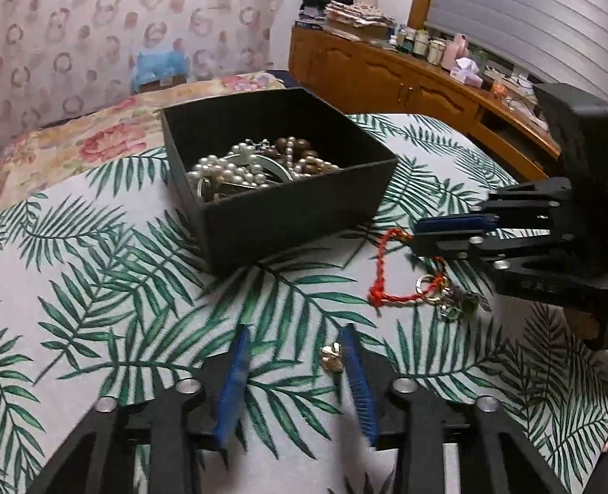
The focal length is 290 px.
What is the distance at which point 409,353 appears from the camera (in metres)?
0.147

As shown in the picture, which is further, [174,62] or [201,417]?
[174,62]

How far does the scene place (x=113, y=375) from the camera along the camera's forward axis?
0.369 feet

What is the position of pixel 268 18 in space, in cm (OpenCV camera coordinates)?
(-23.7, -162.5, 153.4)

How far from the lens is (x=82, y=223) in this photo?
0.171 m

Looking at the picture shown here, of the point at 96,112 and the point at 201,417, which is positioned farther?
the point at 96,112

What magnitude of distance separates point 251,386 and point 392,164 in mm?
151

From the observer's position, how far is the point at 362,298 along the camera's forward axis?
0.547ft

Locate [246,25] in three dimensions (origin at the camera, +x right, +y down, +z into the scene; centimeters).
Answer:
(-37.9, -152.1, 149.0)

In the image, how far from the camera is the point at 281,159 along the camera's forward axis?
0.211m

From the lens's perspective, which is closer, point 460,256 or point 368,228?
point 460,256

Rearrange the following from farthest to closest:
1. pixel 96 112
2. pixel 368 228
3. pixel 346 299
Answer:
1. pixel 96 112
2. pixel 368 228
3. pixel 346 299

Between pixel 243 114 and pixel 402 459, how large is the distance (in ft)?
0.793

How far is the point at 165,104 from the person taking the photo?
0.957m

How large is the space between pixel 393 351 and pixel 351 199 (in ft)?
0.310

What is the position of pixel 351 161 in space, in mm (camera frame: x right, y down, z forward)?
(36, -65, 208)

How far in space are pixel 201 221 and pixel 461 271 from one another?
183mm

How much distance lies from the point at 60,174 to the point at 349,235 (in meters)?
0.938

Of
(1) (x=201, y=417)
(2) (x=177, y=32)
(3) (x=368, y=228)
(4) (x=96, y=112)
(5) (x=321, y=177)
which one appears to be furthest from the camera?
(2) (x=177, y=32)

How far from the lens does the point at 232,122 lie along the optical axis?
215mm

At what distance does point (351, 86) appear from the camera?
1513 mm

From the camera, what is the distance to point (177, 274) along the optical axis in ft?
0.520

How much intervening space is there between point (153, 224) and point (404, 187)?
0.213 m
